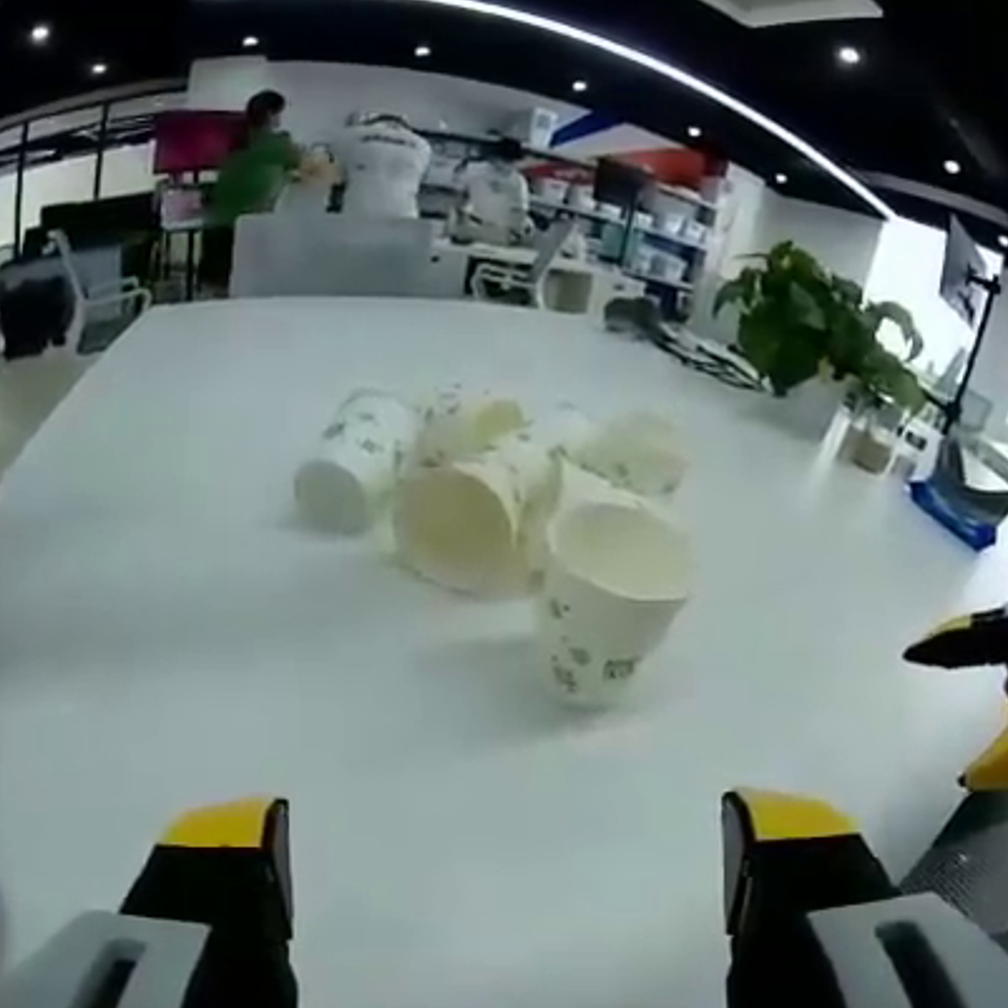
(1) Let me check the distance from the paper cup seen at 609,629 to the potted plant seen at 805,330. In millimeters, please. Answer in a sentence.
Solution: The distance separating the paper cup seen at 609,629 and the potted plant seen at 805,330 is roughly 735 mm.
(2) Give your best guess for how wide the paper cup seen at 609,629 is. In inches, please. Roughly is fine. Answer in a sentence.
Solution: The true width of the paper cup seen at 609,629 is 2 in.
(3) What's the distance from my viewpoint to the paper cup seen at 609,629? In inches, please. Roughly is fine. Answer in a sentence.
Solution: In camera coordinates, the paper cup seen at 609,629 has a depth of 8 in.
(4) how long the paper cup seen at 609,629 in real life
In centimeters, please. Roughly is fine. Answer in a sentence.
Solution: The physical length of the paper cup seen at 609,629 comes to roughly 10 cm.
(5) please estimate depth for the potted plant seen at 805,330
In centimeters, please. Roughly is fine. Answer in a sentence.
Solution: The distance between the lens and the potted plant seen at 805,330 is 68 cm.
